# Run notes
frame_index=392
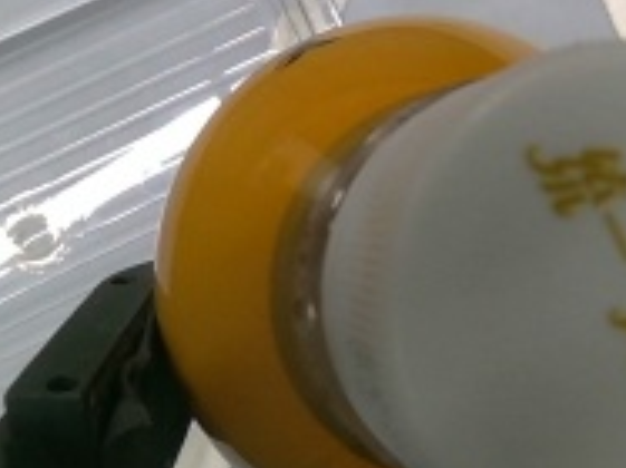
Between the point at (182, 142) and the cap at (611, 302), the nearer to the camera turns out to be the cap at (611, 302).
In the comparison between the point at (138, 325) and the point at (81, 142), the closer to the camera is the point at (138, 325).
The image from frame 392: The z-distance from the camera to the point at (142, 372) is 8.4 centimeters.
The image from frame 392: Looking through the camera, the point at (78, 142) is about 28.4 centimeters away.
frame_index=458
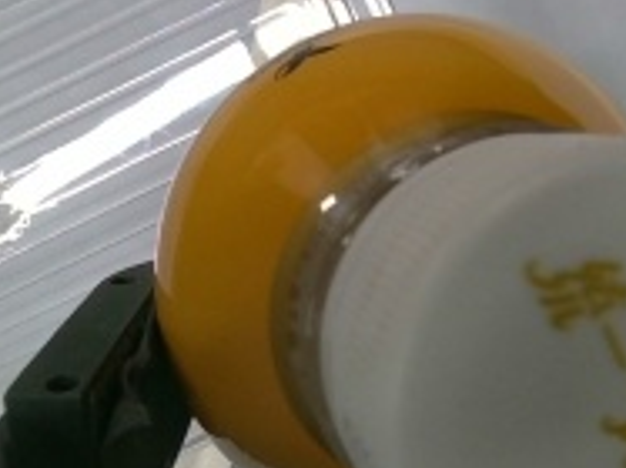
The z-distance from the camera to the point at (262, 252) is 7.9 centimeters.
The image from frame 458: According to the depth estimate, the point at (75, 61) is 23.2 centimeters from the camera.
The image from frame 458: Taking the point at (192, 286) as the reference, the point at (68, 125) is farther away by 15.0 centimeters.
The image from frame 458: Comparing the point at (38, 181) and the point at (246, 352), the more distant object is the point at (38, 181).
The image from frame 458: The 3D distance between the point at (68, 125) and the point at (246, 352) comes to 17.5 centimeters.
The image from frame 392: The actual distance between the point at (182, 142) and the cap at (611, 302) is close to 25.2 centimeters.
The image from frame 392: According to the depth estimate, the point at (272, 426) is 8.1 centimeters from the camera.
